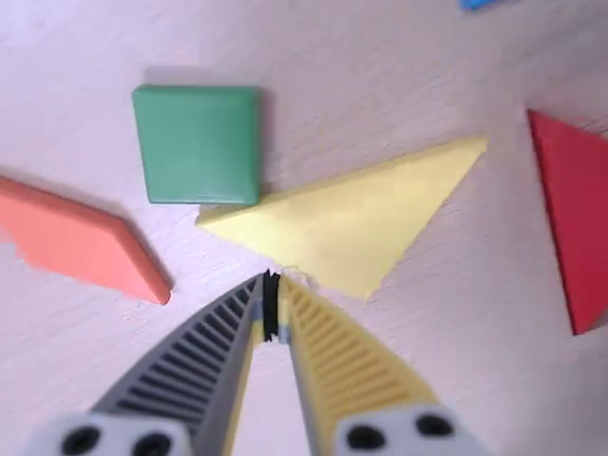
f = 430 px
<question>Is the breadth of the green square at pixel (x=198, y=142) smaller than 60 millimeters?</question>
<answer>Yes</answer>
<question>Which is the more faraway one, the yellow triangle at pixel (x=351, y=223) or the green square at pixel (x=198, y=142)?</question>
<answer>The yellow triangle</answer>
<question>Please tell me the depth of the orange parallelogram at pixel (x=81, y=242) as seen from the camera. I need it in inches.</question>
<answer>~5.5 inches</answer>
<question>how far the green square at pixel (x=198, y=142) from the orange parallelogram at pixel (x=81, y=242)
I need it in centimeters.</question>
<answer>~5.2 centimeters</answer>
